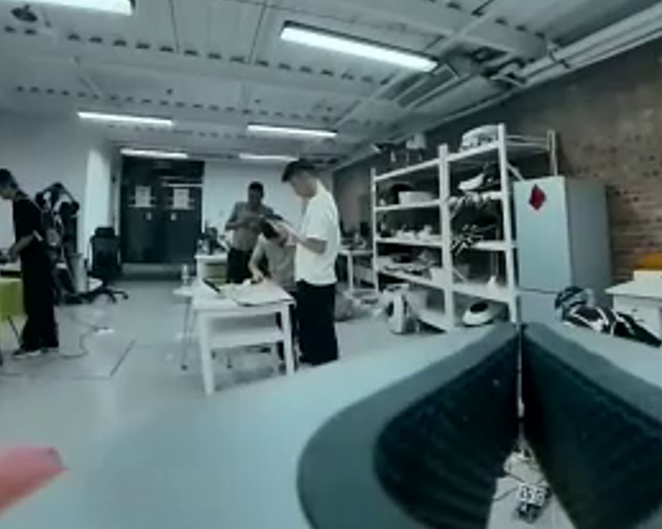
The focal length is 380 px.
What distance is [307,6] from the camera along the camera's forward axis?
2.693 meters

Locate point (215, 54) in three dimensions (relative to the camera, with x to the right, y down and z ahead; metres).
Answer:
(-1.332, -2.020, 3.876)

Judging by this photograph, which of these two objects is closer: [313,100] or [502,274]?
[502,274]

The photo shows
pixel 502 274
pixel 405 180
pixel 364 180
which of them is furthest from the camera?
pixel 364 180

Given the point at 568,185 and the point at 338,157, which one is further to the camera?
the point at 338,157

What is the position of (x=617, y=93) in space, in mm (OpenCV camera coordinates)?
(2108, -1238, 2163)

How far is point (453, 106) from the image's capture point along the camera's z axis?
411.3cm

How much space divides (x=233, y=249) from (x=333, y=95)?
217.9 centimetres

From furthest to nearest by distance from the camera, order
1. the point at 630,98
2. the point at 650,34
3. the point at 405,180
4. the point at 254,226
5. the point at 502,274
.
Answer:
the point at 405,180, the point at 254,226, the point at 502,274, the point at 630,98, the point at 650,34

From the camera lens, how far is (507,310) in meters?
3.523

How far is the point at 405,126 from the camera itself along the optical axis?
18.037 feet

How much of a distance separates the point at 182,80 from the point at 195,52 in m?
0.944

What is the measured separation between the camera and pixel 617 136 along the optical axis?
2.253 m

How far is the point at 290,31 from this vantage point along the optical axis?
8.011 ft

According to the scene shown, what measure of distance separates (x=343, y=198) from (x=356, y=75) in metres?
3.007

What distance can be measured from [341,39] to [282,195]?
4.464 meters

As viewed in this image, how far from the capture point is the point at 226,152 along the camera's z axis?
6.477 m

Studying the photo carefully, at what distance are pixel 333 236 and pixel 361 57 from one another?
2.021 metres

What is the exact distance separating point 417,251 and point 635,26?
149.82 inches

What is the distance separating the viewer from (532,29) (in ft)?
8.291

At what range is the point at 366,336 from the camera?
14.988ft

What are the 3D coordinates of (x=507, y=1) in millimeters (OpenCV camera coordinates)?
(1149, -1905, 2169)
